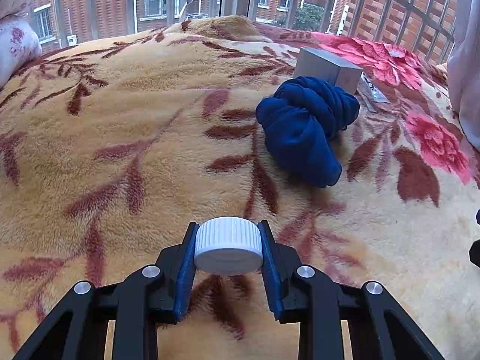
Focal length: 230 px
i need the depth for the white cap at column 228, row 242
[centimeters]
9.3 cm.

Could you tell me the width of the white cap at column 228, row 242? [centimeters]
2.9 cm.

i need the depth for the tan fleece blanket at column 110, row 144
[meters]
0.176 m.

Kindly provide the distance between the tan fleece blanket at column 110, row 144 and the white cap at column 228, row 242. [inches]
5.6 in.

